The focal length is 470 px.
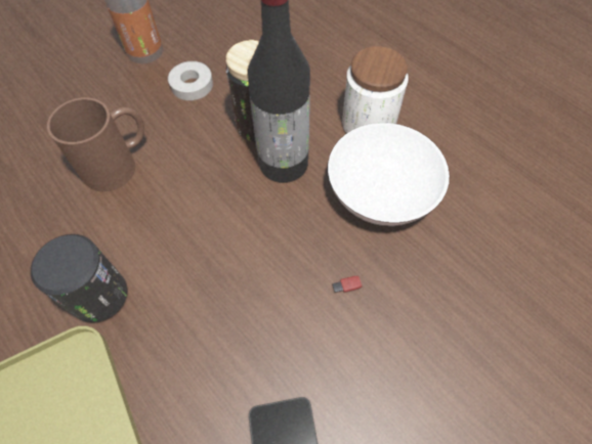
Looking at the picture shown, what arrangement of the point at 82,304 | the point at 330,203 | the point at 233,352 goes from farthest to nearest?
the point at 330,203 → the point at 233,352 → the point at 82,304

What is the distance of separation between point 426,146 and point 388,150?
0.06 meters

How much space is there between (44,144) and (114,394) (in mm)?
415

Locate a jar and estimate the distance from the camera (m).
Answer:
(374, 88), 0.636 m

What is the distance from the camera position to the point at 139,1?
29.09 inches

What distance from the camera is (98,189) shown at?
2.286 feet

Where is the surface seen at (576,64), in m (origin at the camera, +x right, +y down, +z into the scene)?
(0.496, -0.278, 0.820)

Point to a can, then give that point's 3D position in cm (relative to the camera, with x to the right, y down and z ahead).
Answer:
(79, 278), at (-23.5, 6.1, 51.6)

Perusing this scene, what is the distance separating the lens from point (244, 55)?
63.2 cm

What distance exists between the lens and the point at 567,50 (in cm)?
83.8

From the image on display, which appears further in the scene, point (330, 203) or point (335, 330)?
point (330, 203)

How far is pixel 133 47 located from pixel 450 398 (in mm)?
724

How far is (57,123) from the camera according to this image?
2.099 ft

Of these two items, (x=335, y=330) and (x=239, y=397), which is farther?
(x=335, y=330)

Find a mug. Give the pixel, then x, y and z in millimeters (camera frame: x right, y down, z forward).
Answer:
(99, 151), at (-261, -94, 630)

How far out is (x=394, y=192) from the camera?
690 millimetres

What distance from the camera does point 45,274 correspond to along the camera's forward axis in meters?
0.52

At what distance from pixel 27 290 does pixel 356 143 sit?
494 millimetres

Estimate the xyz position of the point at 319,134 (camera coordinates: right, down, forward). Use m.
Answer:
(0.037, -0.140, 0.750)

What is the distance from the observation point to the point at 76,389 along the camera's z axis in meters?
0.56

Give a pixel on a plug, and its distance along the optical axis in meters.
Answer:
[347,284], 0.616 meters
